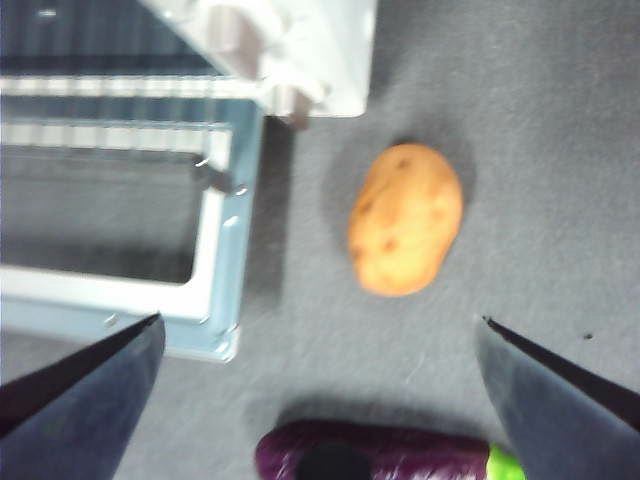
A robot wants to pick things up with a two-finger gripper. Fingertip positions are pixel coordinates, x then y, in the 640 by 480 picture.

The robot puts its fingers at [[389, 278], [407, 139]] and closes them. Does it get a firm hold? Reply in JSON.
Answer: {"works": false, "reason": "finger_hits_object"}

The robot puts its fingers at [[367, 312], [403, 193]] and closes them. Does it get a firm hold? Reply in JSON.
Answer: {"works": false, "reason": "finger_hits_object"}

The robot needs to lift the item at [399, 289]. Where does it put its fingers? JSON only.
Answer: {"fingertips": [[339, 211], [469, 244]]}

